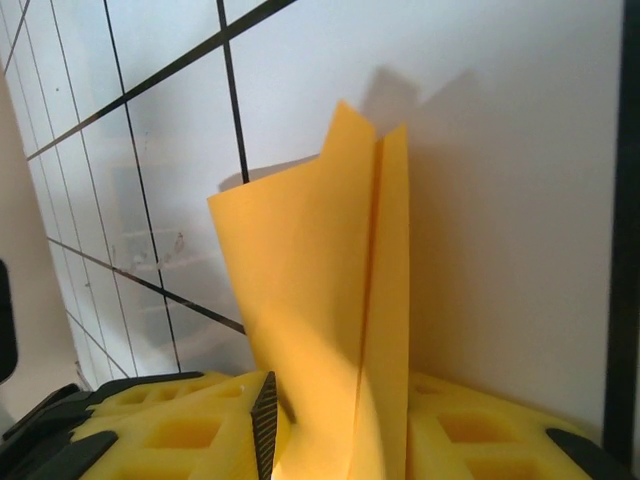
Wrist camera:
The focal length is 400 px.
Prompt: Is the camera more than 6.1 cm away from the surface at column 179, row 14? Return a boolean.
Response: true

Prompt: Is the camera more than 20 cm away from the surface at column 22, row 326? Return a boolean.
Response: true

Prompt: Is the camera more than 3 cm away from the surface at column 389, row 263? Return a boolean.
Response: true

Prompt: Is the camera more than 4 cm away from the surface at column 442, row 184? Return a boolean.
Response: true

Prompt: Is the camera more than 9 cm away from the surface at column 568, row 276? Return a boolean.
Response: false

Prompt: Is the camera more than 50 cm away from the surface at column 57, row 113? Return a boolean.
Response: false

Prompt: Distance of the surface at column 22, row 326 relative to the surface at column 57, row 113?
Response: approximately 37.7 cm

